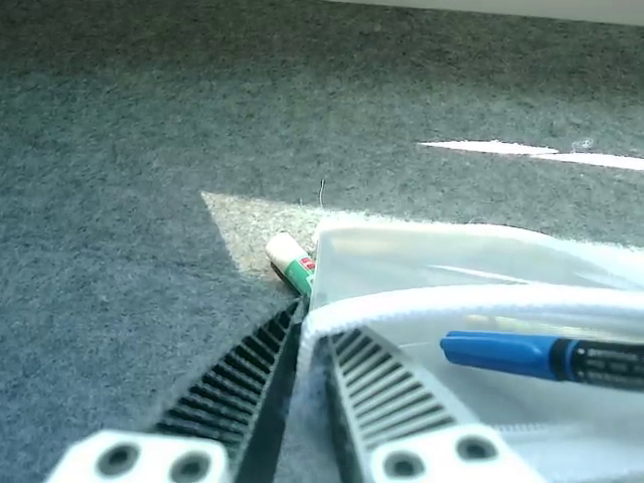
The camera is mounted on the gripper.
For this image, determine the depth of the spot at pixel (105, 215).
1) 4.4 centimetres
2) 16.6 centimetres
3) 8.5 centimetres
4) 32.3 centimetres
4)
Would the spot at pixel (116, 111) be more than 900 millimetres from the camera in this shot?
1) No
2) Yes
1)
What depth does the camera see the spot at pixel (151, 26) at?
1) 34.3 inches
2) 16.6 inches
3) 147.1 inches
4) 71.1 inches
2)
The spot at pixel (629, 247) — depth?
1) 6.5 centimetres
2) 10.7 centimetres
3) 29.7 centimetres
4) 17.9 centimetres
3)
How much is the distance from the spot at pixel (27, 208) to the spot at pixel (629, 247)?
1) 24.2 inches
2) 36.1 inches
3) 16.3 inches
3)
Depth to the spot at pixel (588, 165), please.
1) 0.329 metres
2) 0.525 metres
1)
